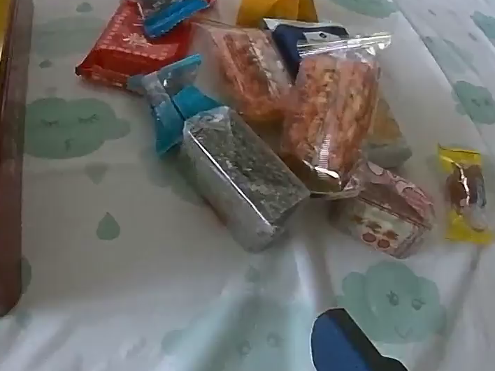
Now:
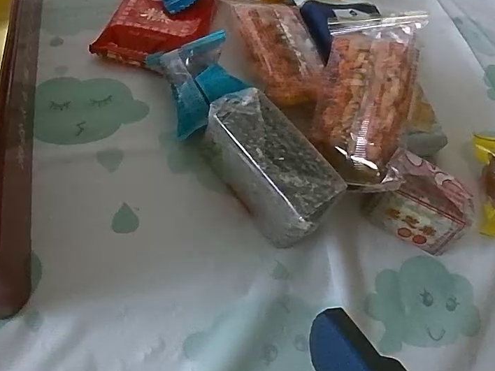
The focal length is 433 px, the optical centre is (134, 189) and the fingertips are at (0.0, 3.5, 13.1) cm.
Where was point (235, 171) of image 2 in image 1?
[208, 182]
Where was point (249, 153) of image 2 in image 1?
[219, 165]
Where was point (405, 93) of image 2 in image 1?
[367, 109]
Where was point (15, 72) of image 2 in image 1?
[9, 91]
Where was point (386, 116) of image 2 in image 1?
[347, 130]
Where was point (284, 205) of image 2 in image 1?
[252, 212]
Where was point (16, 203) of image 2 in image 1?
[9, 211]
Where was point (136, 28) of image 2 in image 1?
[119, 52]
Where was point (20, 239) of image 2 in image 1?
[12, 244]
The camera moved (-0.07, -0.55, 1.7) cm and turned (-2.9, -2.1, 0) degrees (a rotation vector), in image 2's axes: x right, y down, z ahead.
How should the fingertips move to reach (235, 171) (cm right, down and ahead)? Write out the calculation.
In image 1: (208, 182)
Lens distortion: small
Corrected for the turn = (208, 182) rotated by (2.9, 2.1, 0) degrees = (225, 160)
Disparity in y = 160 - 171 = -11 px
Pixels from centre = 160 - 189 = -29 px
Depth = (focal length * move down - pixels from centre * move ahead) / disparity = (433 * (-0.55) - (-29) * 1.7) / (-11) = (-238.15 - (-49.3)) / (-11) = -188.85 / (-11) = 17.2 cm
Right of the camera = (x - centre x) * depth / focal length = (235 - 134) * 17.2 / 433 = 4.0 cm
Down from the camera = (y - centre y) * depth / focal length = (171 - 189) * 17.2 / 433 = -0.7 cm
From the fingertips = (right, down, depth) - fingertips = (4.0, -0.7, 17.2) - (0.0, 3.5, 13.1) = (4.0, -4.2, 4.1) cm
Between the fingers? no
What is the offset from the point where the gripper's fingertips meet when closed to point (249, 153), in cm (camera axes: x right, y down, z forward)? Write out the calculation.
In image 1: (219, 165)
Lens distortion: small
Corrected for the turn = (219, 165) rotated by (2.9, 2.1, 0) degrees = (236, 143)
Disparity in x = 236 - 249 = -13 px
Pixels from centre = 236 - 134 = 102 px
Depth = (focal length * move right - pixels from centre * move ahead) / disparity = (433 * (-0.07) - 102 * 1.7) / (-13) = (-30.31 - 173.4) / (-13) = -203.71 / (-13) = 15.7 cm
Right of the camera ~ 4.3 cm
Down from the camera ~ -1.3 cm
From the fingertips = (right, down, depth) - fingertips = (4.3, -1.3, 15.7) - (0.0, 3.5, 13.1) = (4.3, -4.8, 2.6) cm
Between the fingers? no
